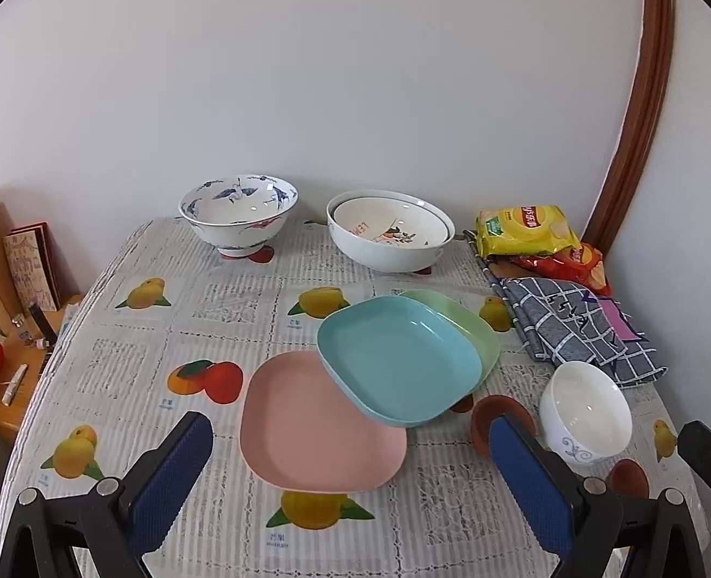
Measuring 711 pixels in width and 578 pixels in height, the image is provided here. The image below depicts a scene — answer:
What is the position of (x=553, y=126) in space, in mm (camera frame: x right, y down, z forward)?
(387, -331, 517)

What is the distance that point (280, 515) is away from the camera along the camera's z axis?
21.8 centimetres

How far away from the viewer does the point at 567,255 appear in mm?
516

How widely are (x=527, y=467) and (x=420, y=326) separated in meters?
0.273

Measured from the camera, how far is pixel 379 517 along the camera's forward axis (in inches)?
8.95

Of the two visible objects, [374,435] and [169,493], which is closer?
[169,493]

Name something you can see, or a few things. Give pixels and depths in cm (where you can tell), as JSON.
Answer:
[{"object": "green plate", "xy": [471, 323], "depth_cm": 39.4}, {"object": "large white bowl", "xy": [390, 239]}, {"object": "blue plate", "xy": [401, 358], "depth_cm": 32.3}, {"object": "small white bowl", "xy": [586, 413], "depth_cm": 29.8}, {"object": "blue-patterned bowl", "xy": [239, 218]}, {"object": "pink plate", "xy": [320, 426], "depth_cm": 28.6}]

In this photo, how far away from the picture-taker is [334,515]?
0.224m

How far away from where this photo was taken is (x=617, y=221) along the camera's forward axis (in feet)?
1.915

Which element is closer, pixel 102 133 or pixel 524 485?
pixel 524 485

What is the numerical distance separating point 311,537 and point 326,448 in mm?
82

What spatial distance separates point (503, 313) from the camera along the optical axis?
448 millimetres

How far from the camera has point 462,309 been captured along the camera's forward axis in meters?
0.404

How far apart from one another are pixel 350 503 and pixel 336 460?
4.1 centimetres

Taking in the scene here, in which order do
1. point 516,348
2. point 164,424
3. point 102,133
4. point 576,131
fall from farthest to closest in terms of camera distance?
point 576,131 > point 102,133 > point 516,348 > point 164,424

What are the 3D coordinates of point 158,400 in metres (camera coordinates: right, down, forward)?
(-0.201, 0.109, 0.281)

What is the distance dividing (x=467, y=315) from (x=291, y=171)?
378mm

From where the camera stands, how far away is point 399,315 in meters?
0.356
